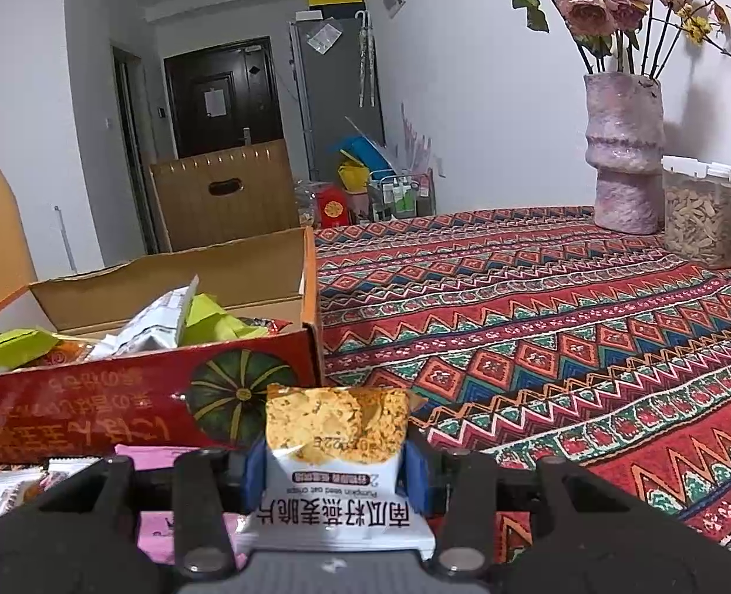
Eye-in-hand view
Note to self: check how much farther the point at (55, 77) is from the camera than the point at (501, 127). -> About 76 centimetres.
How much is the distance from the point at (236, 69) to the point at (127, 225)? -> About 228 centimetres.
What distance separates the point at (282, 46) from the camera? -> About 408 centimetres.
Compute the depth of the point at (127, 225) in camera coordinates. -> About 295 centimetres.
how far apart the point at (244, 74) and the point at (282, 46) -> About 51 centimetres.
